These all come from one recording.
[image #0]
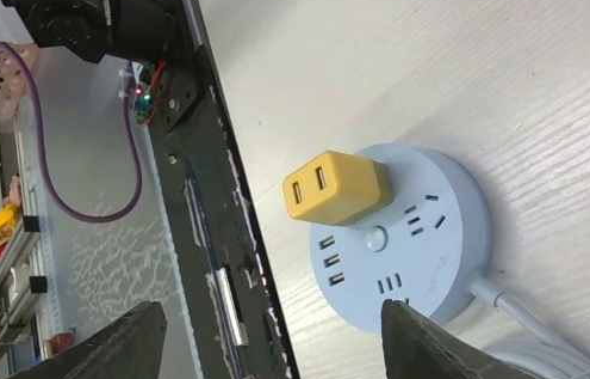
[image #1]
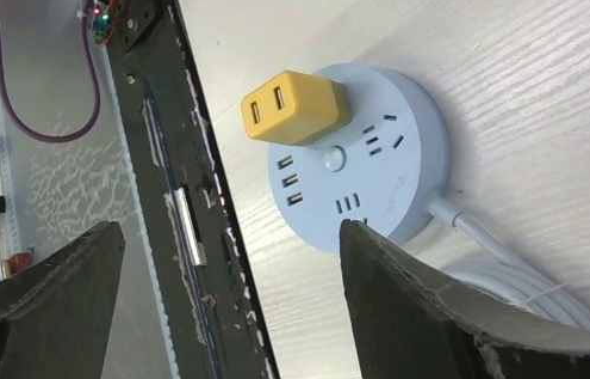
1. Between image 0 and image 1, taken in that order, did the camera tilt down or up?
down
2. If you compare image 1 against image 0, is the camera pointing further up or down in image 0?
up
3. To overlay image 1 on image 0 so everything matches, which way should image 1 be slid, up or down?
down
